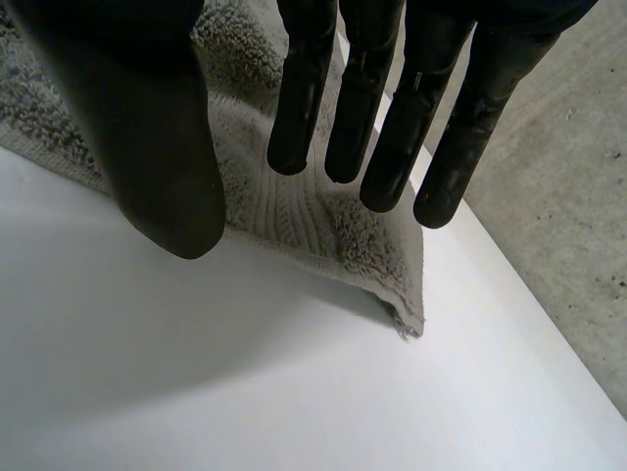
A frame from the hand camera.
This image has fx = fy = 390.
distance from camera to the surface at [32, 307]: 0.081 metres
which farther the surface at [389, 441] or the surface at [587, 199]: The surface at [587, 199]
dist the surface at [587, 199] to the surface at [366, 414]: 0.423 metres
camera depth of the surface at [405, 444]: 0.125 metres
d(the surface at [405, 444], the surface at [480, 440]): 0.054 metres
